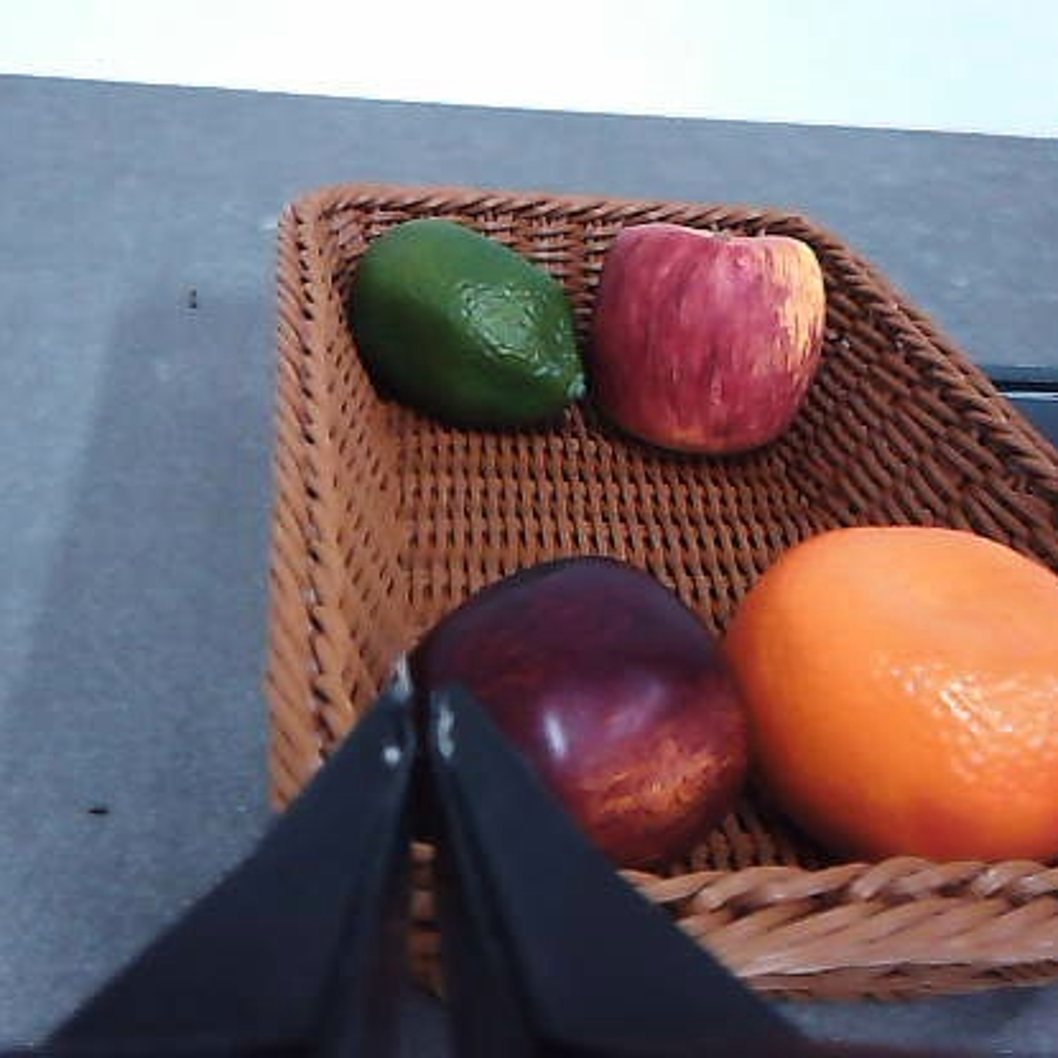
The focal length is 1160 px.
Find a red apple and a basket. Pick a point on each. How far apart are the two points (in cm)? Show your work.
Red apple: at (710, 319), depth ~ 33.4 cm
Basket: at (404, 511), depth ~ 33.6 cm
Difference across the image ~ 10.4 cm
Depth difference = 33.6 - 33.4 = 0.2 cm
Distance = sqrt(difference across the image**2 + depth difference**2) = sqrt(10.4**2 + 0.2**2) = 10.4 cm
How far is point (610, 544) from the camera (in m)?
0.338
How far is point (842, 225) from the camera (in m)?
0.601
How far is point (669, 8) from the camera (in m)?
0.696
